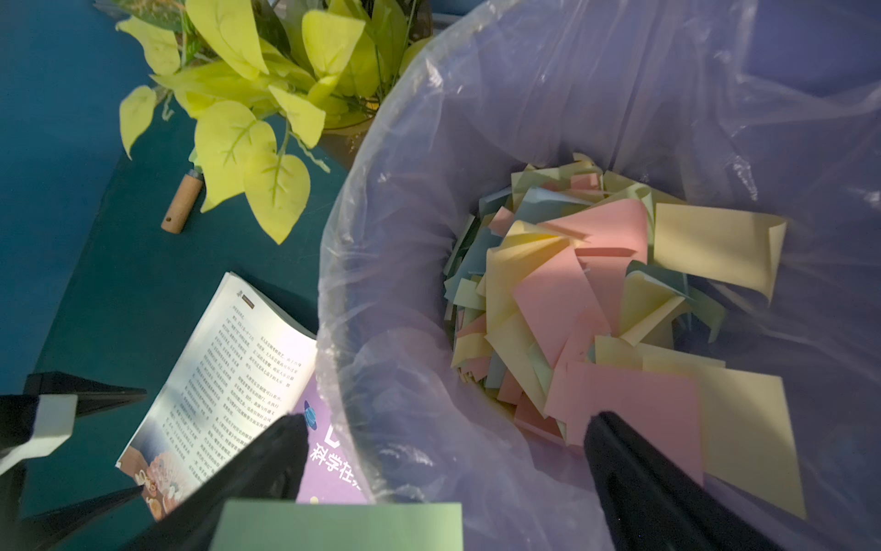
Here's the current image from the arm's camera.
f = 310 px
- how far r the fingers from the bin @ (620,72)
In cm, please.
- 19.0 cm
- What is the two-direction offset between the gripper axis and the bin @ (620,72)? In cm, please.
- 9.6 cm right; 9.9 cm up
